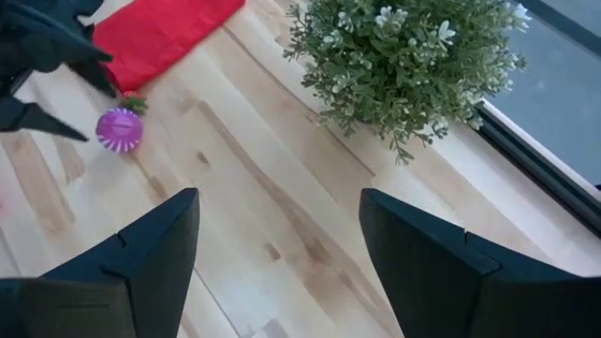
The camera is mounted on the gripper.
Right now, the potted plant at (402, 46) is 21 centimetres from the gripper tips.
